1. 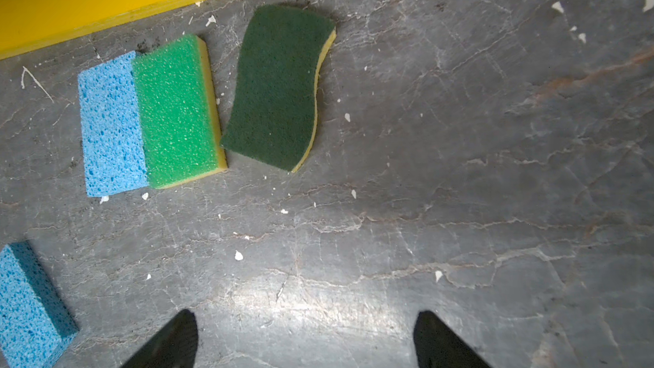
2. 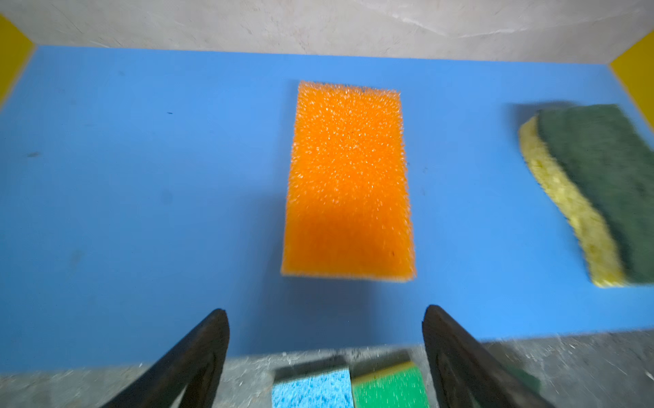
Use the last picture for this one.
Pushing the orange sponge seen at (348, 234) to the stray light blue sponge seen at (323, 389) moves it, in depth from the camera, farther
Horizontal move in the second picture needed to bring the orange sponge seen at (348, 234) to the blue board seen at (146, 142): left.
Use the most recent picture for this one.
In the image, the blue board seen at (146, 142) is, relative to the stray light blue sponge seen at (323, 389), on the left.
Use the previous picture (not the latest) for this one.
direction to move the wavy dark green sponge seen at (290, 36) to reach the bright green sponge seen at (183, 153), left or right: left
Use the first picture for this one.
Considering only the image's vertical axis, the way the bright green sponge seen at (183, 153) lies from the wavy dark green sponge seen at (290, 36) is down.
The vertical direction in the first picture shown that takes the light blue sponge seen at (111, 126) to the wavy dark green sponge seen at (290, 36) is up.
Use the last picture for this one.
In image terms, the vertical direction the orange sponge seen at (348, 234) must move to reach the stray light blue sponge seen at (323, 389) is down.
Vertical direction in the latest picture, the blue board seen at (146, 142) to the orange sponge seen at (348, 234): down.
